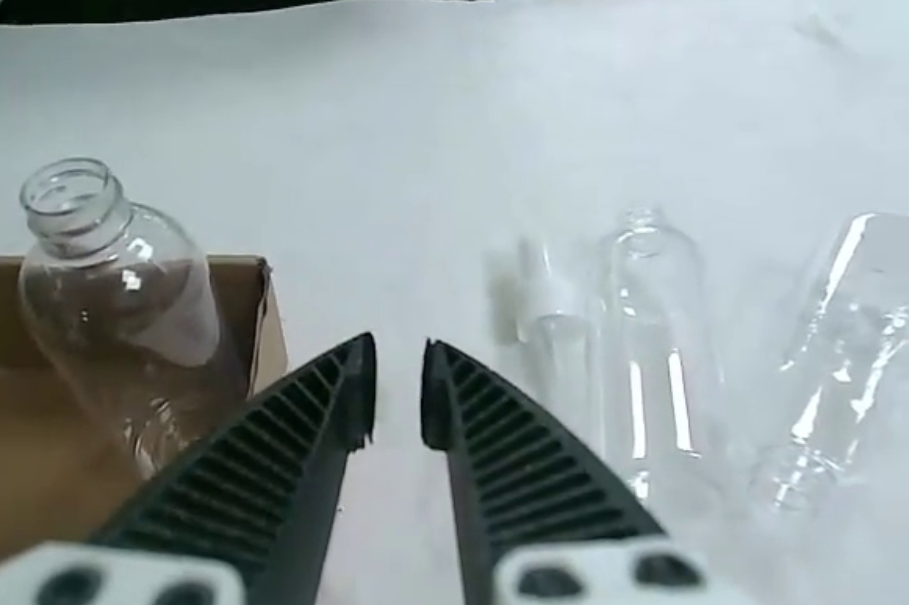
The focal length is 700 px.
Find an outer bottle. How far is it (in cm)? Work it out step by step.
Location: (656, 374)
Opposite edges: (593, 368), (718, 363)
Size in pixels = sqrt((718 - 593)**2 + (368 - 363)**2) = 125 px
Physical size ~ 4.4 cm
Distance from the camera = focal length * physical size / size in pixels = 700 * 4.4 / 125 = 24.6 cm
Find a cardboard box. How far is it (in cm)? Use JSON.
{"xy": [13, 471], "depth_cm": 22.1}
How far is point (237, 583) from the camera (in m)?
0.074
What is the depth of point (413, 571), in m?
0.201
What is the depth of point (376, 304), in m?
0.266
